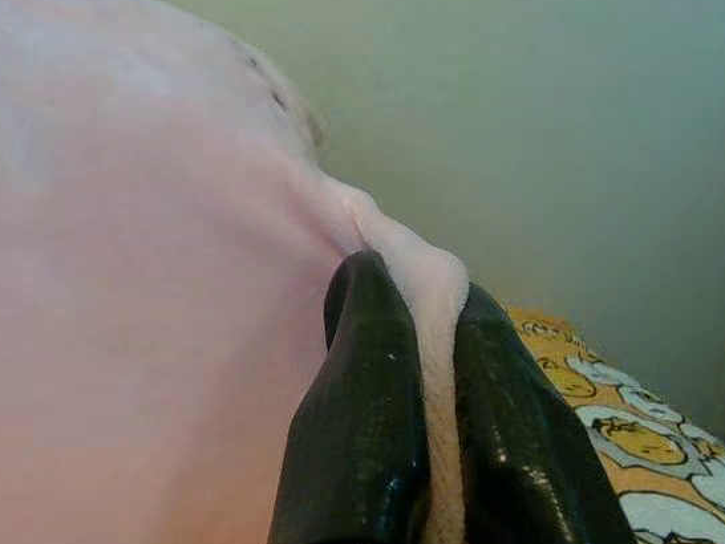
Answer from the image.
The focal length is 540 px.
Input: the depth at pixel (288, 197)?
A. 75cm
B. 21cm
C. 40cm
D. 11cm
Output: D.
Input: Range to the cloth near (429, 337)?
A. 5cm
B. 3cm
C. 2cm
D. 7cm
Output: D.
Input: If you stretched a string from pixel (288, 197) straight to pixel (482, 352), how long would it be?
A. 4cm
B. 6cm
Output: B.
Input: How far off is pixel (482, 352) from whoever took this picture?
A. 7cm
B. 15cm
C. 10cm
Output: A.
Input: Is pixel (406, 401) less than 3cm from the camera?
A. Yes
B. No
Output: B.
